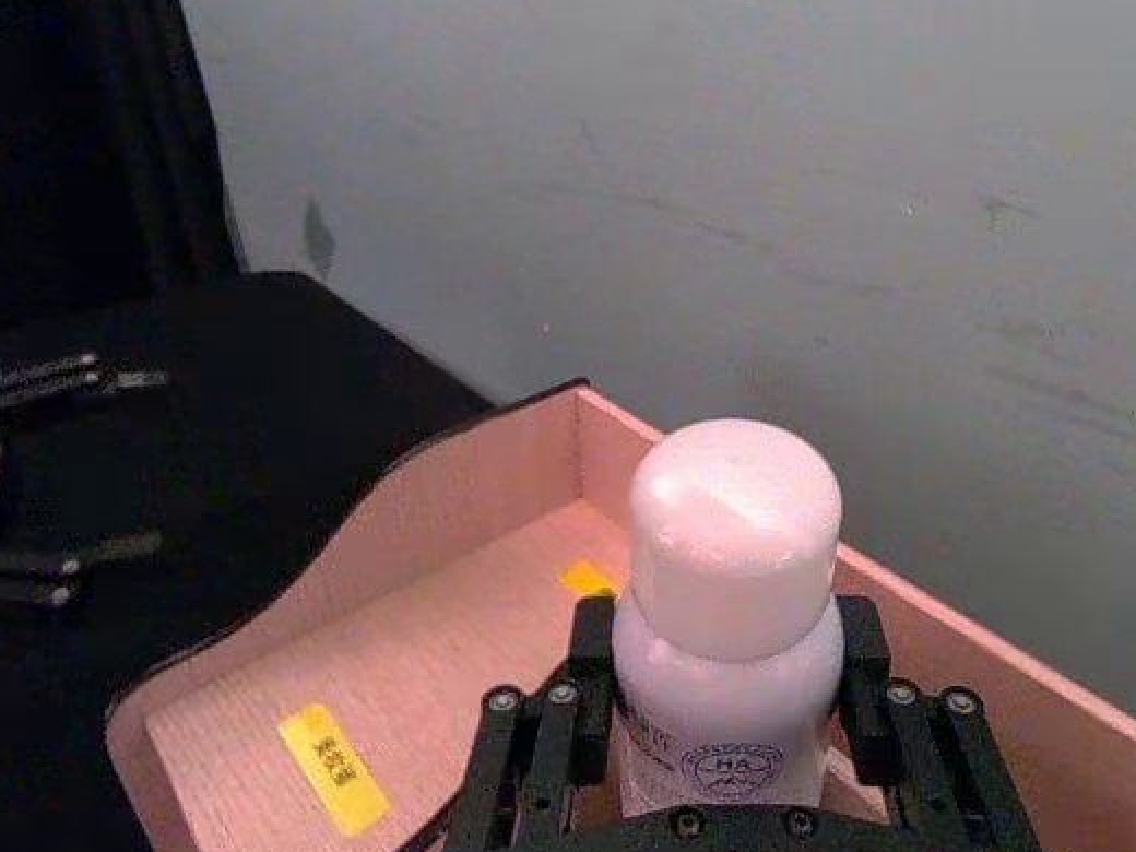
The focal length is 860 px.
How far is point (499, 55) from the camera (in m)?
0.47
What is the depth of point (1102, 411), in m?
0.29
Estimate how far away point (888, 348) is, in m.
0.34
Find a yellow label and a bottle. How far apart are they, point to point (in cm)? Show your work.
Yellow label: at (328, 761), depth ≈ 25.4 cm
Bottle: at (726, 625), depth ≈ 13.0 cm
Difference across the image ≈ 13.8 cm
Depth difference = 25.4 − 13.0 = 12.4 cm
Total distance = √(difference across the image² + depth difference²) = √(13.8² + 12.4²) = 18.6 cm
